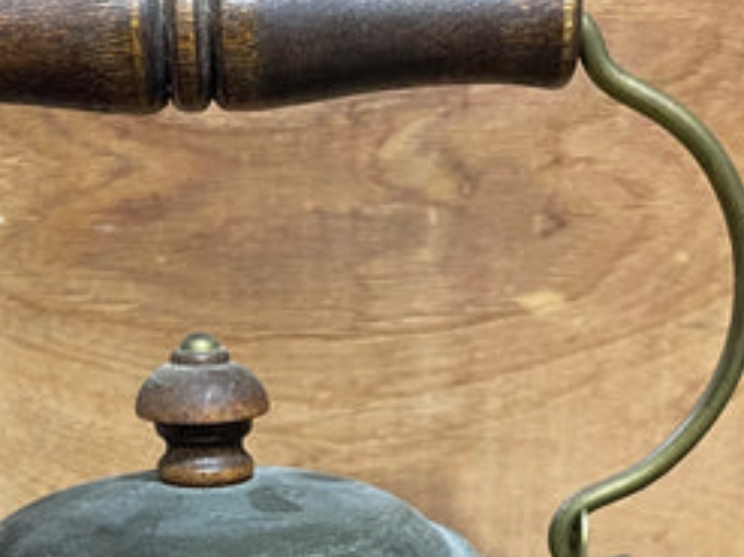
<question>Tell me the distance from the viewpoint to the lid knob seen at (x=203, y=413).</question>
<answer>456mm</answer>
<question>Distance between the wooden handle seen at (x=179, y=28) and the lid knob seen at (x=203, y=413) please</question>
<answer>68mm</answer>
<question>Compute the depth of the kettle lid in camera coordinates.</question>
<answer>450mm</answer>
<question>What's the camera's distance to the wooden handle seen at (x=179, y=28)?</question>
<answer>422mm</answer>
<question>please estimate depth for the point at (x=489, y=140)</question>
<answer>604mm</answer>
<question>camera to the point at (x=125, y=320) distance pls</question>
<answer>629mm</answer>
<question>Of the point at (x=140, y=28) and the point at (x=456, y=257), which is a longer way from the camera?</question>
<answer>the point at (x=456, y=257)</answer>
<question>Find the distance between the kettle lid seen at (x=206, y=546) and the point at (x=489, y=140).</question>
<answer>193mm</answer>
